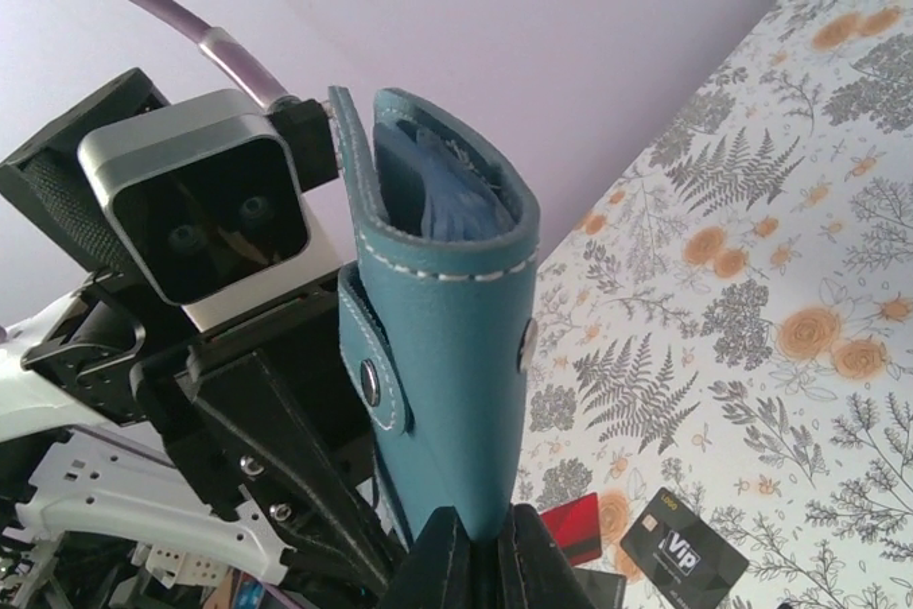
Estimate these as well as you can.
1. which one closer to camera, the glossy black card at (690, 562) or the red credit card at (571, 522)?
glossy black card
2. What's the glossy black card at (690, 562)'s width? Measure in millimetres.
52
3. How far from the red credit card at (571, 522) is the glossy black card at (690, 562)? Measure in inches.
4.4
